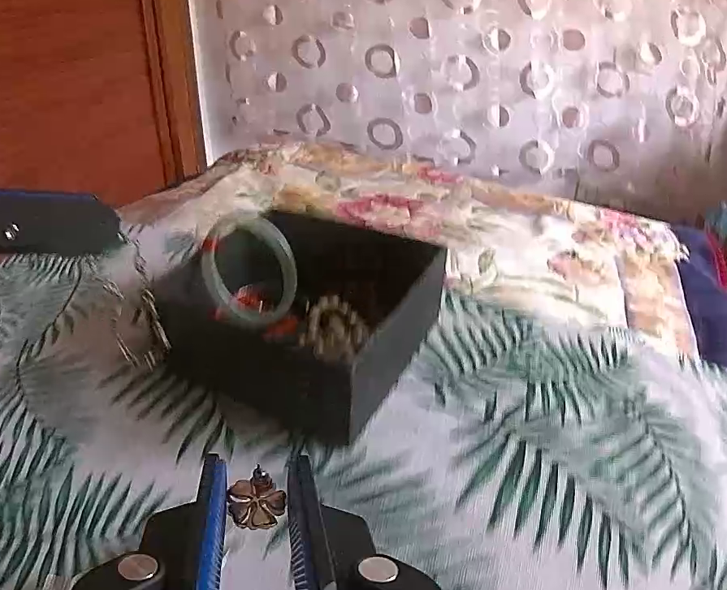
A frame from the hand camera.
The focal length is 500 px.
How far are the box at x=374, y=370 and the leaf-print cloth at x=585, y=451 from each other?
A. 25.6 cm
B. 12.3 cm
B
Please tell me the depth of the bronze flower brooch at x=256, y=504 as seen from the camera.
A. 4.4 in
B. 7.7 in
A
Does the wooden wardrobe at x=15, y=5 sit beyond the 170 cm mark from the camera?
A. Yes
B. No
B
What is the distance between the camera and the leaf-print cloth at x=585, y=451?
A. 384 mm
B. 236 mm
B
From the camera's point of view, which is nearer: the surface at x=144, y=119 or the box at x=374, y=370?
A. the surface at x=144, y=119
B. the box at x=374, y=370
B
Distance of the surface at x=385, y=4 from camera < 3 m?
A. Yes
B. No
A
